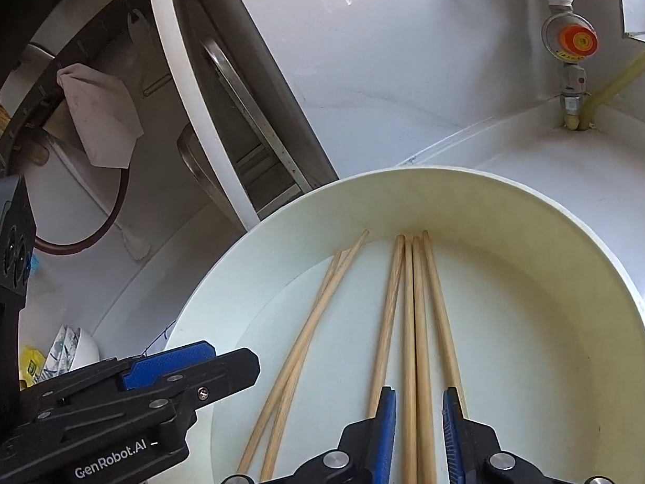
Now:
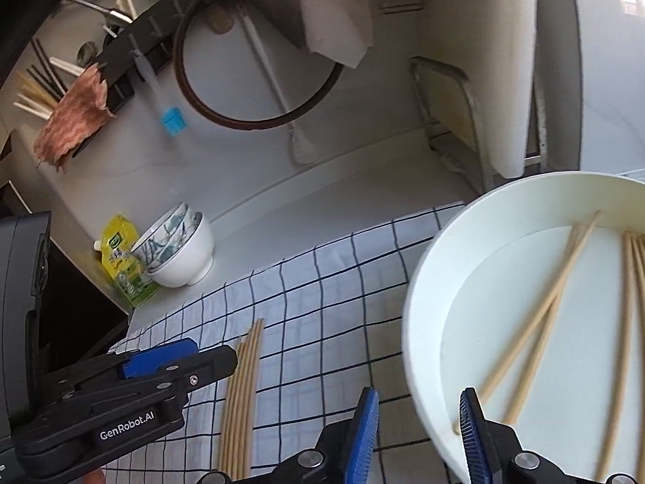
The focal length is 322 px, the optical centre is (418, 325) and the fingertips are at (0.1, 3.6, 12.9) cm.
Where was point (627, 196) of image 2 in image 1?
[383, 193]
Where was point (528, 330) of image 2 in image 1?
[269, 407]
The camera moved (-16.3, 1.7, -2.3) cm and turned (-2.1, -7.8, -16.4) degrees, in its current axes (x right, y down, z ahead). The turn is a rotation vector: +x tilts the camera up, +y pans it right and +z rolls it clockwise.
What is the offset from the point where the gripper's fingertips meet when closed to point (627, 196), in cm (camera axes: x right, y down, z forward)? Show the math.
Same point in image 1: (383, 193)
Lens distortion: too large to triangulate
Depth by eye ≈ 23.2 cm
Right of the camera ≈ 19.3 cm
Down from the camera ≈ -11.8 cm
Offset = (right, down, depth) − fingertips = (19.3, -11.8, 23.2) − (0.1, 3.6, 12.9) = (19.2, -15.4, 10.3) cm
Between the fingers? no
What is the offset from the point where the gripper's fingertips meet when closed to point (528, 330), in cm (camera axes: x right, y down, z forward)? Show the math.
Same point in image 1: (269, 407)
Lens distortion: too large to triangulate
Depth by eye ≈ 22.5 cm
Right of the camera ≈ 8.0 cm
Down from the camera ≈ 0.4 cm
Offset = (right, down, depth) − fingertips = (8.0, 0.4, 22.5) − (0.1, 3.6, 12.9) = (7.9, -3.2, 9.6) cm
Between the fingers? no
